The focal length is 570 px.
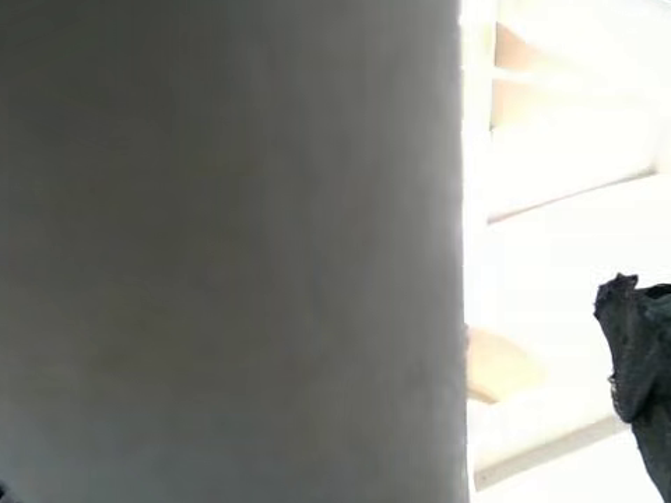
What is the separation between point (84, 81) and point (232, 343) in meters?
0.025

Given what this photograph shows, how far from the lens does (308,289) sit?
0.051m

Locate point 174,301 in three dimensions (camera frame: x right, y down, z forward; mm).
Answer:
(-14, 4, 49)

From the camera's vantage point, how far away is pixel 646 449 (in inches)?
3.03

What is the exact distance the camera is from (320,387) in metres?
0.056

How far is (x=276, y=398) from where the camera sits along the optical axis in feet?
0.184

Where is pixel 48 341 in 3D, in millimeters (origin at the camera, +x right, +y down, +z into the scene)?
(-25, 8, 50)

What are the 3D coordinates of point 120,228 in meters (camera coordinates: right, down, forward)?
(-0.017, -0.002, 0.046)

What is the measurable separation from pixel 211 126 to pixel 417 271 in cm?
2.5

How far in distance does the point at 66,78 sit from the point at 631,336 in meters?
0.081

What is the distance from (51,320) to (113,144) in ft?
0.055

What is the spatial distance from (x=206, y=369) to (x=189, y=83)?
0.085 feet

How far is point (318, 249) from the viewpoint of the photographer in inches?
1.97

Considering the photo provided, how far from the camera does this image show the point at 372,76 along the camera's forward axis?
46 millimetres

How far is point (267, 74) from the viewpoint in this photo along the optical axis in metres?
0.043

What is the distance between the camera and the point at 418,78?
0.049 metres

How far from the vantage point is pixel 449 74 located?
5.3 cm
